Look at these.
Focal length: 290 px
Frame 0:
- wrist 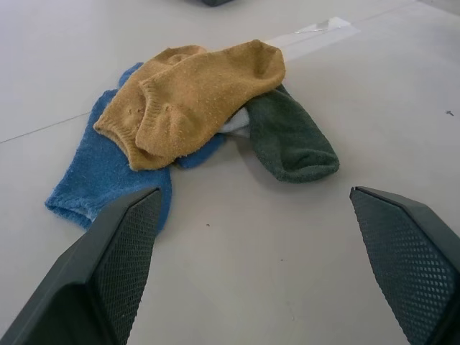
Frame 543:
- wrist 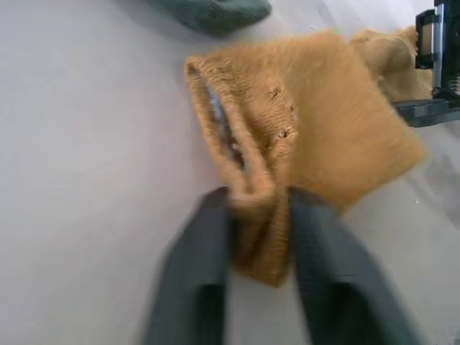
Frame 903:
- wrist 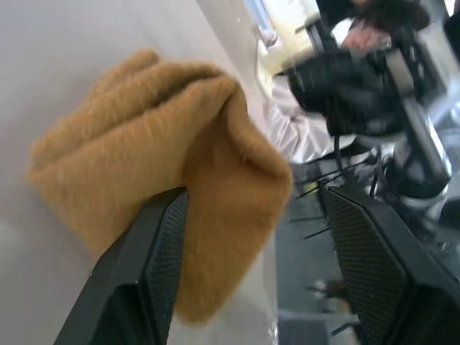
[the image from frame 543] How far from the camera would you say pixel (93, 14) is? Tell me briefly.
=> About 10.5 centimeters from the camera.
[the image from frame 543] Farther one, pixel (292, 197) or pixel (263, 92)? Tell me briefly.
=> Pixel (263, 92), I'd say.
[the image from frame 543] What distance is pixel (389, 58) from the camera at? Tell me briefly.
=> Somewhere near 16.7 centimeters.
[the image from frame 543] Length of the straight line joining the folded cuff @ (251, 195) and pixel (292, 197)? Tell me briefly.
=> They're about 1.2 centimeters apart.
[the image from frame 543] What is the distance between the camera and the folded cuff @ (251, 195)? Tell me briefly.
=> 8.9 centimeters, roughly.
